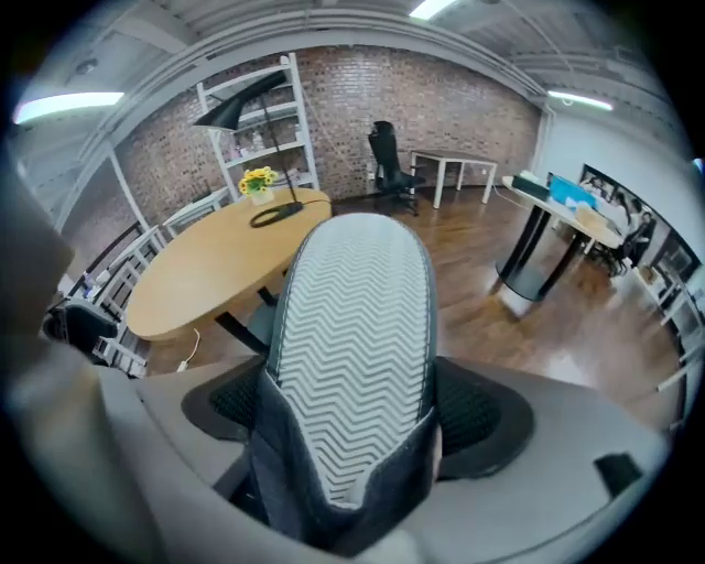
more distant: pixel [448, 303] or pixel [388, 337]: pixel [448, 303]
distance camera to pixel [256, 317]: 1193mm
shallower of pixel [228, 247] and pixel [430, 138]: pixel [228, 247]
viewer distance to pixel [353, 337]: 80mm
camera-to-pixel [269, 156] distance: 1991mm
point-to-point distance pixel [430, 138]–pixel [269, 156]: 2752mm
